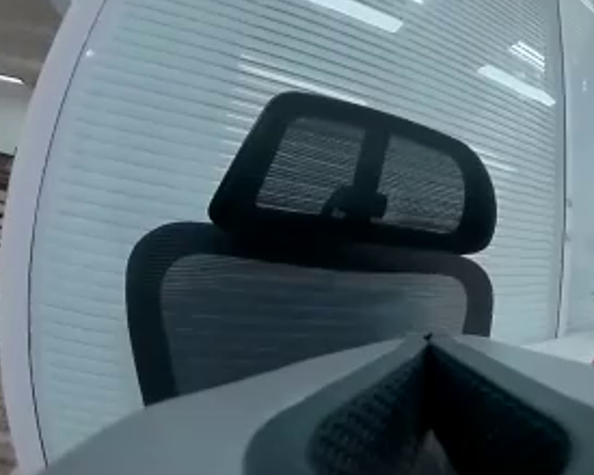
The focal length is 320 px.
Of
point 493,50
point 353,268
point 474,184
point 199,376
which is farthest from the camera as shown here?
point 493,50

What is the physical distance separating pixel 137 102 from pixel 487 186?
0.53m

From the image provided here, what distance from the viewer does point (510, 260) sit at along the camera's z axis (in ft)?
2.06

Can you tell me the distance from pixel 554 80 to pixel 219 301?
0.96 meters

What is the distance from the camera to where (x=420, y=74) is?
0.57 meters

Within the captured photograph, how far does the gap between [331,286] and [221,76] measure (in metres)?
0.37

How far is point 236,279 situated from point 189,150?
8.42 inches

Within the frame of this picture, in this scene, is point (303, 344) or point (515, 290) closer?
point (303, 344)

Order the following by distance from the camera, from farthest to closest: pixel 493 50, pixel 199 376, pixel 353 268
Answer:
pixel 493 50 > pixel 353 268 > pixel 199 376

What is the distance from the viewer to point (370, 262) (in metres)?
0.48

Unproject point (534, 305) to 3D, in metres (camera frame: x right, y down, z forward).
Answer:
(0.547, 0.193, 0.648)

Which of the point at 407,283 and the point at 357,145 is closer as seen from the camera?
the point at 357,145

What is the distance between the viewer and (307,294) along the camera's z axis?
1.507 ft

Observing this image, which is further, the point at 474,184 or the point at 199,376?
the point at 199,376

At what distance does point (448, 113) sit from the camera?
1.924 feet

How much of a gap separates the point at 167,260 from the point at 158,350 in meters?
0.10

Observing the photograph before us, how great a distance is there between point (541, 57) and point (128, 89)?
0.97 m

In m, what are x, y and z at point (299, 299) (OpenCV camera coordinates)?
(0.001, 0.082, 0.457)

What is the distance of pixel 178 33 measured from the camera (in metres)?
0.49

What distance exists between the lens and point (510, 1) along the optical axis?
0.60 m

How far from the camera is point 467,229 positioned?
40.1 cm

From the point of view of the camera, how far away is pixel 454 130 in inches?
23.21

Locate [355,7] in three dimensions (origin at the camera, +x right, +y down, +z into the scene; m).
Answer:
(0.085, -0.448, 0.538)
